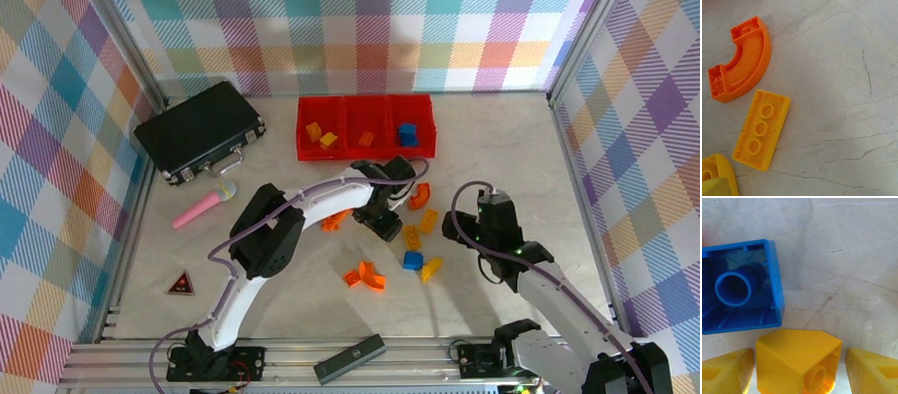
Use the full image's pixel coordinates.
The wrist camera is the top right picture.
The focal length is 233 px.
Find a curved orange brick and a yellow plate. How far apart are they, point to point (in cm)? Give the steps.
Curved orange brick: at (741, 60), depth ≈ 22.1 cm
Yellow plate: at (762, 129), depth ≈ 20.0 cm
Gap across the image ≈ 6.8 cm
Depth gap = 22.1 - 20.0 = 2.1 cm
Distance = sqrt(gap across the image^2 + depth gap^2) = sqrt(6.8^2 + 2.1^2) = 7.1 cm
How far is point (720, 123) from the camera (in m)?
0.224
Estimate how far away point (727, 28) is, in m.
0.254
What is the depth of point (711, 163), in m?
0.192
